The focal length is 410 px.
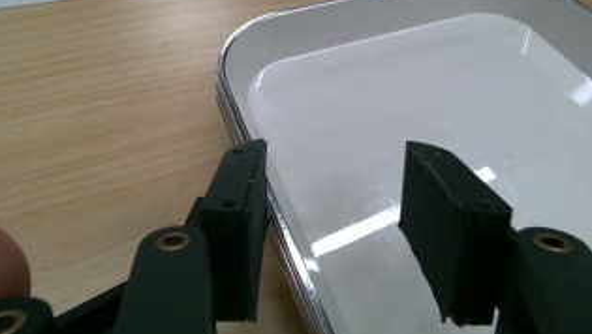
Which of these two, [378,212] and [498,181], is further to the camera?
[498,181]

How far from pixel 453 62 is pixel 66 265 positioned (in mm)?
169

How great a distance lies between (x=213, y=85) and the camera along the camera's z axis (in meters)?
0.17

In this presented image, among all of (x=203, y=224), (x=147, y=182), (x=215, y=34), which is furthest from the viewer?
(x=215, y=34)

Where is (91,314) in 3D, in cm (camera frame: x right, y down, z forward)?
(-3.1, 2.2, 6.2)

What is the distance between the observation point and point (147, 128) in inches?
6.17

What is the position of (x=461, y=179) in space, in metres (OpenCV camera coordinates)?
(0.032, 0.002, 0.077)

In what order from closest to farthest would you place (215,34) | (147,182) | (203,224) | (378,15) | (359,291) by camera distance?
1. (203,224)
2. (359,291)
3. (147,182)
4. (378,15)
5. (215,34)

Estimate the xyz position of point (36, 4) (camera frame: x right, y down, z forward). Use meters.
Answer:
(-0.127, -0.080, 0.196)

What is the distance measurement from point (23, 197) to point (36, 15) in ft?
0.34

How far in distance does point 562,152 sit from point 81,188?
18.4 cm

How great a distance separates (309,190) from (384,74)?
0.226 feet

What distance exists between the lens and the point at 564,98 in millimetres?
177

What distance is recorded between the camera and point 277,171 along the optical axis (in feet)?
0.46

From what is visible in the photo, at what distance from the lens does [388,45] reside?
0.590ft

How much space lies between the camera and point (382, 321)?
106 millimetres

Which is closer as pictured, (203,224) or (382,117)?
(203,224)

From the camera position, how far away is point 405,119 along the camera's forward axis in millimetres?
161

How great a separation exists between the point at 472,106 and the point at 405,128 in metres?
0.04

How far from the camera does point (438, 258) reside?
78mm

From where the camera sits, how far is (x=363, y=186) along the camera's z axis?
137 millimetres

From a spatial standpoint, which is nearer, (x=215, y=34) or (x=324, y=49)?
(x=324, y=49)

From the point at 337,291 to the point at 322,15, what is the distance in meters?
0.11
